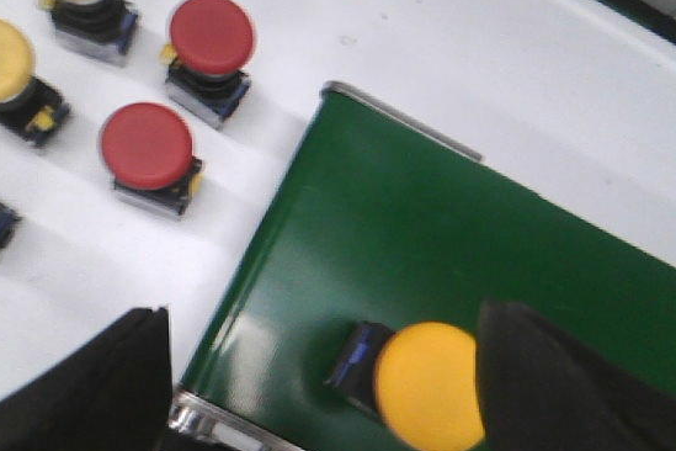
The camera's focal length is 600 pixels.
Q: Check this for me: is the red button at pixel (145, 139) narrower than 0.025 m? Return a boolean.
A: False
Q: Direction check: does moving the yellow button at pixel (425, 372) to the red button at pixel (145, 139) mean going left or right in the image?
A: left
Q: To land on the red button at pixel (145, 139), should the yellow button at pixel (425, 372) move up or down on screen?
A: up
